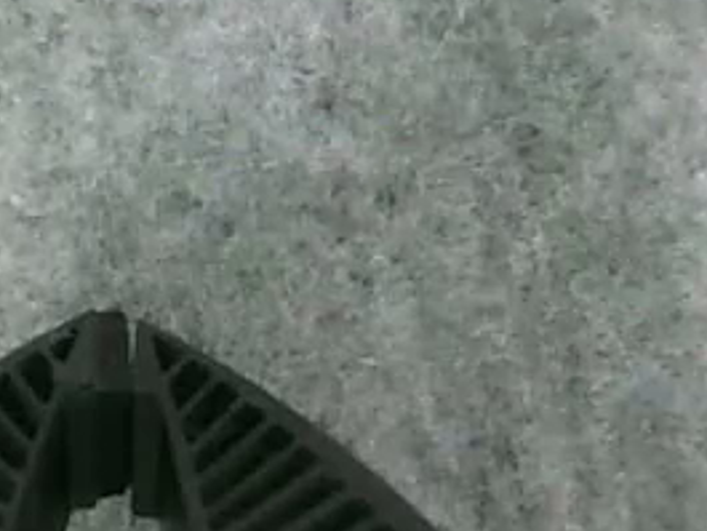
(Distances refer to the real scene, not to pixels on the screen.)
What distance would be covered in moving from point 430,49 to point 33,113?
48 millimetres

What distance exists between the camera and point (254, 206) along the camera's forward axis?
140 mm

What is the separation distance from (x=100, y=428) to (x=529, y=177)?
0.194 feet

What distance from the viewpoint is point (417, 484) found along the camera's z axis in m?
0.143

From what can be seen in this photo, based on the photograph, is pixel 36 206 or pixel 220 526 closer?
pixel 220 526

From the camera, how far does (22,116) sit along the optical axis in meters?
0.136

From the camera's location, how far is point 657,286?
0.146 meters

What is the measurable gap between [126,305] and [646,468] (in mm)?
63

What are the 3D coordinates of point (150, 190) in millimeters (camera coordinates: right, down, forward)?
(-23, -9, 138)

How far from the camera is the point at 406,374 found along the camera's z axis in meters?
0.143

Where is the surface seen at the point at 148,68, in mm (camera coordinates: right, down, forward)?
(-24, -23, 138)

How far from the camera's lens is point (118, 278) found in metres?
0.137

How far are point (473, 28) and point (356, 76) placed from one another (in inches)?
0.60

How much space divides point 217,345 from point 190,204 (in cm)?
1.7

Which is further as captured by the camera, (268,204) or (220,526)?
(268,204)

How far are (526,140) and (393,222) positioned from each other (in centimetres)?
1.9

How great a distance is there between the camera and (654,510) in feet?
0.480

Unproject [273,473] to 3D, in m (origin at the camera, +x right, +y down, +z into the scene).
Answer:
(-0.007, 0.018, 0.106)

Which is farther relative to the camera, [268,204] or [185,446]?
[268,204]

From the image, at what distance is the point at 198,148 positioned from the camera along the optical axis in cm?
13.9

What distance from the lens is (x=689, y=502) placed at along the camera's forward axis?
14.7 centimetres
